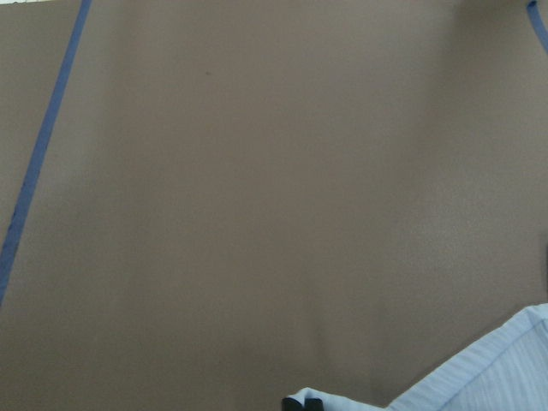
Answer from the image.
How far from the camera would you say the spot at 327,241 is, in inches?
9.7 inches
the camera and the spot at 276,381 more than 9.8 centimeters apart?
Yep
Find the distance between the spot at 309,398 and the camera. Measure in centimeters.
17.7 centimeters
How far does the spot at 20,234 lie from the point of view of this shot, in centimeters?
25.7 centimeters
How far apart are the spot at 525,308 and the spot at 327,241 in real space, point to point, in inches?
4.5 inches
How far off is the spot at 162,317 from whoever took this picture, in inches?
8.9 inches
